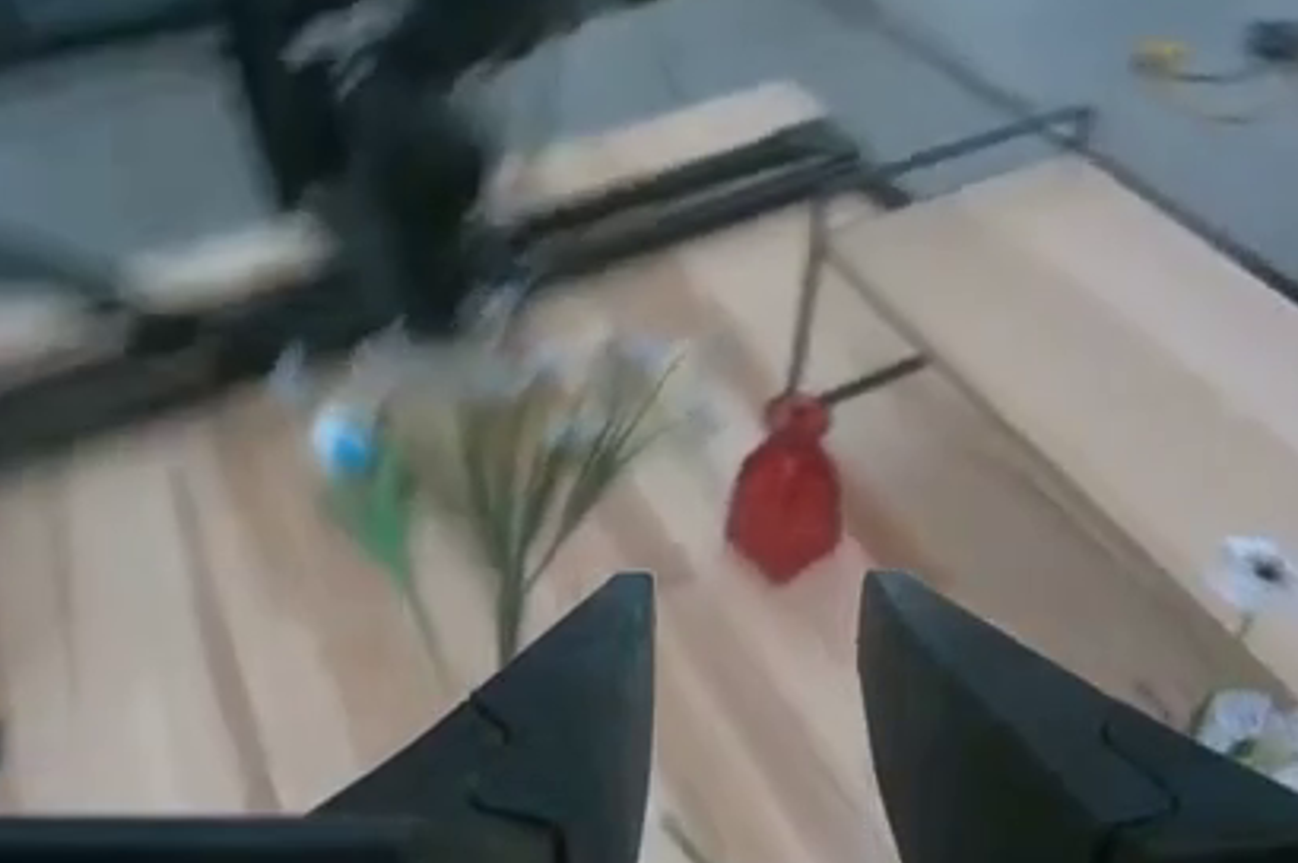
The red vase is roughly 0.059 m across.
